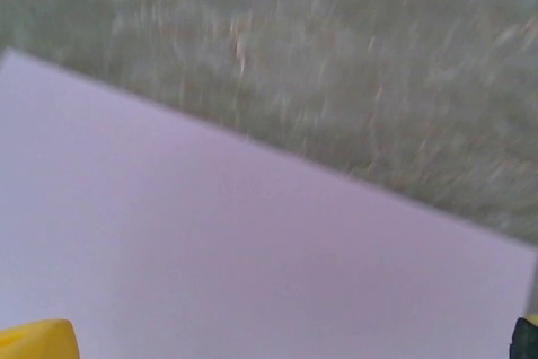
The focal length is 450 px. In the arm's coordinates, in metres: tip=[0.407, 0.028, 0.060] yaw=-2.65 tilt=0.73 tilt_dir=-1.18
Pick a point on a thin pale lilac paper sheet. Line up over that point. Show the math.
Thin pale lilac paper sheet: at (256, 298)
Going straight down, the gripper lands at: (278, 327)
Offset right in the picture ≈ -0.007 m
Offset up in the picture ≈ 0.008 m
Picture right, in the arm's axes = (cos(yaw), sin(yaw)) = (cos(-2.65), sin(-2.65)) = (-0.882, -0.472)
Picture up, in the arm's axes = (-sin(yaw), cos(yaw)) = (0.472, -0.882)
Move = offset right × picture right + offset up × picture up = -0.007 × (-0.882, -0.472) + 0.008 × (0.472, -0.882) = (0.010, -0.004) m
Goal = tip + move = (0.407, 0.028) + (0.010, -0.004) = (0.417, 0.024) m
Length of the move = √(0.010² + (-0.004)²) = 0.011 m
Lined up to begin with (within 0.02 m)? 0.011 < 0.02, so yes
